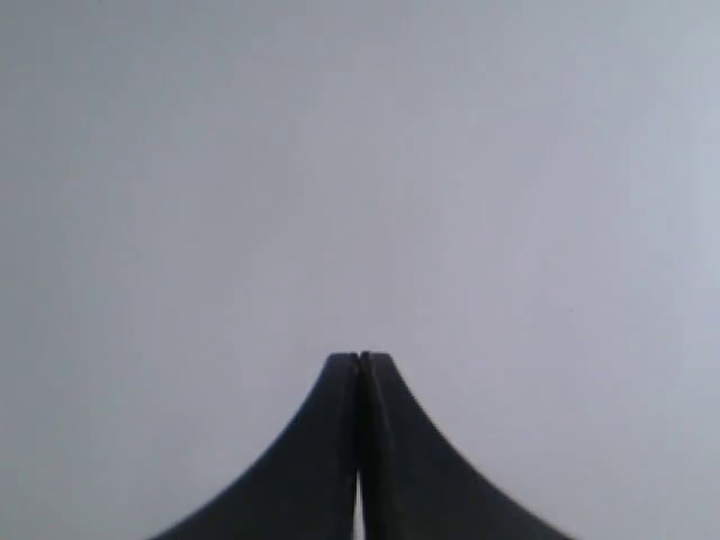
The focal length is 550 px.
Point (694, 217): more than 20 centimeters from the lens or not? Yes.
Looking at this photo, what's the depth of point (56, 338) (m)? 0.384 meters.
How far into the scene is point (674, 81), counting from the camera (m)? 0.372 meters.
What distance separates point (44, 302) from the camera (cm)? 38.6 centimeters.
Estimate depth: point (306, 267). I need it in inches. 14.8 inches.
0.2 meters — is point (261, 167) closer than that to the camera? No.
